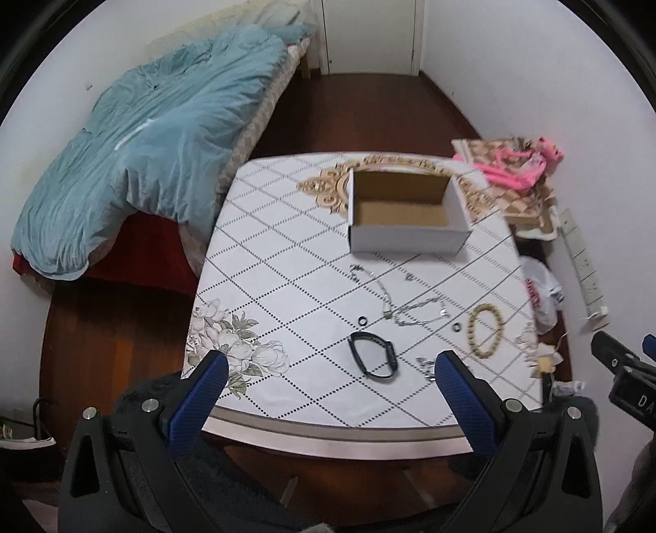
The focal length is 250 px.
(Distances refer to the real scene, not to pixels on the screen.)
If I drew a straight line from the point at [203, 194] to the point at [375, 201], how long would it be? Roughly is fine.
About 32 centimeters.
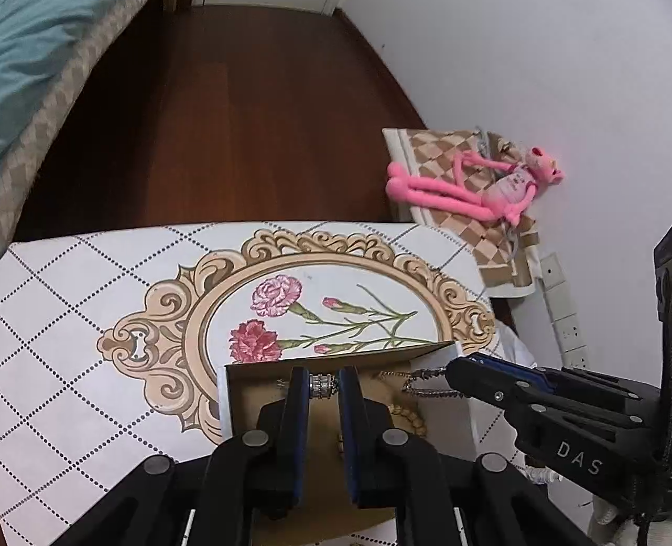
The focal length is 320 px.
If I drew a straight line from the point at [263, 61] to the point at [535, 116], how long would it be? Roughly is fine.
About 112 centimeters.
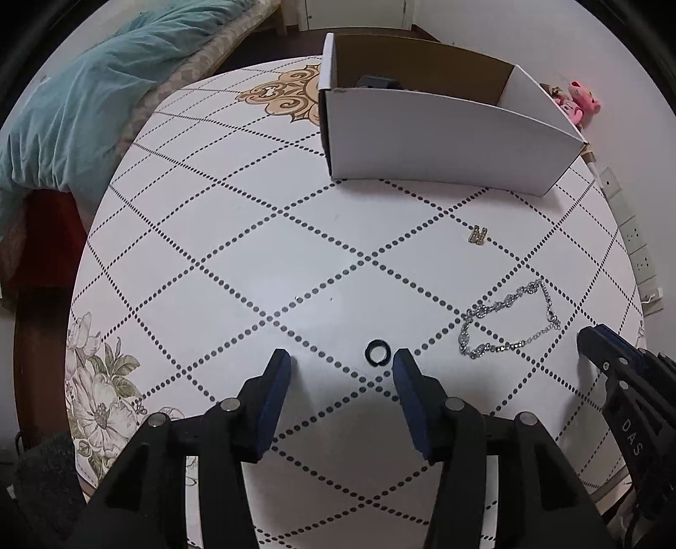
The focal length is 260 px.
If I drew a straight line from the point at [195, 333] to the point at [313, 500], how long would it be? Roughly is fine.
About 12 centimeters.
